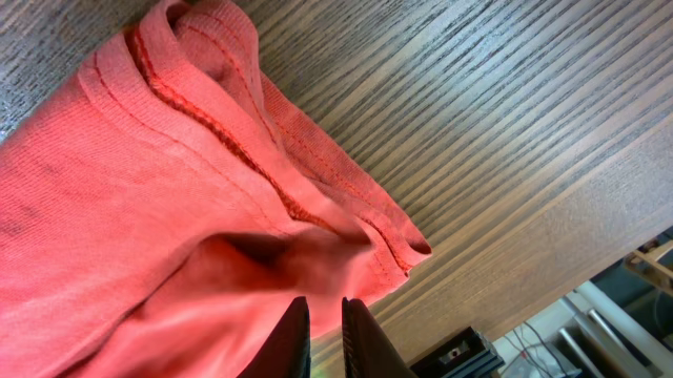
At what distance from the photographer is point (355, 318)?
7.7 cm

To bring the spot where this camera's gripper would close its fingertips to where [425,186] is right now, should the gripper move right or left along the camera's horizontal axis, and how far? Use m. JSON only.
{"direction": "right", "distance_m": 0.043}

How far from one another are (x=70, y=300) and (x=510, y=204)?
20.9cm

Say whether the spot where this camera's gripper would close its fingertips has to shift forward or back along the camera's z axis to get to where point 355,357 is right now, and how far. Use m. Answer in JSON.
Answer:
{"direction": "back", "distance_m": 0.029}

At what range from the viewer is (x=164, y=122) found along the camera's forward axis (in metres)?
0.084

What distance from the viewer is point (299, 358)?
0.064 meters

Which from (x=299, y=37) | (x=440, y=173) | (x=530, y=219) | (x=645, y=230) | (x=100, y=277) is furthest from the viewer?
(x=645, y=230)

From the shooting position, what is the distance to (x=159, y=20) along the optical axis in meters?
0.075

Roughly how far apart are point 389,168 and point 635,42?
120 mm

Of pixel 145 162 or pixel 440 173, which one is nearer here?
pixel 145 162

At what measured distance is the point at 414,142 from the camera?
141mm

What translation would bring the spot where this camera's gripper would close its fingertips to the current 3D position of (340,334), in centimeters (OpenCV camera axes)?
(0.5, 5.8, 12.1)

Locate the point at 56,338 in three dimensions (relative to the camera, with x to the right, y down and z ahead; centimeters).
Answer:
(-11.3, 6.1, 13.8)

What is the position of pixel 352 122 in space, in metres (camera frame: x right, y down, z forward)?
(0.007, -0.024, 0.127)

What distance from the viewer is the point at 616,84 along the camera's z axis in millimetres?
159

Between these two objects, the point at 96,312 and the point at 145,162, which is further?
the point at 96,312

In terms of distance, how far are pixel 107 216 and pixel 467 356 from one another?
0.264 metres

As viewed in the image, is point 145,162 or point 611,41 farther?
point 611,41

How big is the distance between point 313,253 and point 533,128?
11.7 cm

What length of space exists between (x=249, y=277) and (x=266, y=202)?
41 mm

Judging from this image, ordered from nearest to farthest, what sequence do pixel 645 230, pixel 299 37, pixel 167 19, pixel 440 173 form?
pixel 167 19 → pixel 299 37 → pixel 440 173 → pixel 645 230

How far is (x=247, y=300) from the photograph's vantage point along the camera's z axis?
0.140m

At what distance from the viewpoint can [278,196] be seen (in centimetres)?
11.2

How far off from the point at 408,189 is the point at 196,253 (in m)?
0.095

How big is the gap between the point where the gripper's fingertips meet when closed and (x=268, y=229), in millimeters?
45

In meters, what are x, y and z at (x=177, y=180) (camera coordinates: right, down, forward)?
(-0.047, -0.002, 0.103)

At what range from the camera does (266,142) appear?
9.7cm
